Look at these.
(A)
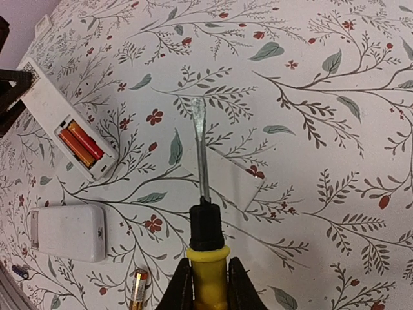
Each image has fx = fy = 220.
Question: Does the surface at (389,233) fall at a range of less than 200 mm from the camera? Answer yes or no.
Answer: yes

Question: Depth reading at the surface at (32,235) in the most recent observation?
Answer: 195 mm

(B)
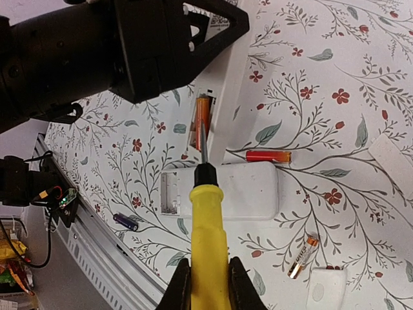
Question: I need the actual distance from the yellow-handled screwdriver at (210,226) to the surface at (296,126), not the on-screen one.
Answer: 146 mm

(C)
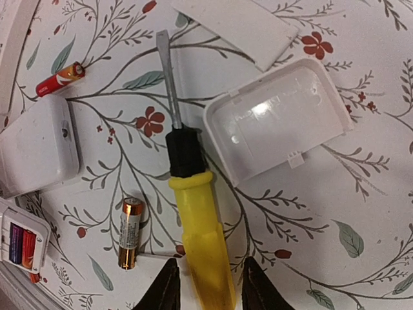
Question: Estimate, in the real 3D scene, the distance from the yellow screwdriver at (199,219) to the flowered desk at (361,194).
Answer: 75 mm

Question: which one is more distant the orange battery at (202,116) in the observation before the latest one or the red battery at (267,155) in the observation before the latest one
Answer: the red battery

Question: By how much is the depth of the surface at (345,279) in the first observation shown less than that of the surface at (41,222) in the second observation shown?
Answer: 308 mm

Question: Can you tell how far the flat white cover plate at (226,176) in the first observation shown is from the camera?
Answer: 162 mm

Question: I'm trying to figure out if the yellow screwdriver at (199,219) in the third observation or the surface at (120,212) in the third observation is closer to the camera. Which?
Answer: the yellow screwdriver at (199,219) in the third observation

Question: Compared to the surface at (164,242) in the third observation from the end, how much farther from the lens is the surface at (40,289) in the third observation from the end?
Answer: 28 mm

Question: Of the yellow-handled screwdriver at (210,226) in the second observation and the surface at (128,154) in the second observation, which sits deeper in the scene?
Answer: the surface at (128,154) in the second observation

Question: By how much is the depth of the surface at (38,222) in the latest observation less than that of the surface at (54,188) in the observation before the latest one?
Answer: 236 mm

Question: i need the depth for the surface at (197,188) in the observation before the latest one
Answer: 114 mm

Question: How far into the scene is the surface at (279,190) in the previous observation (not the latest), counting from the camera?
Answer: 199 mm

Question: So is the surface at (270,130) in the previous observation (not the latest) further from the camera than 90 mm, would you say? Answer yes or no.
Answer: yes

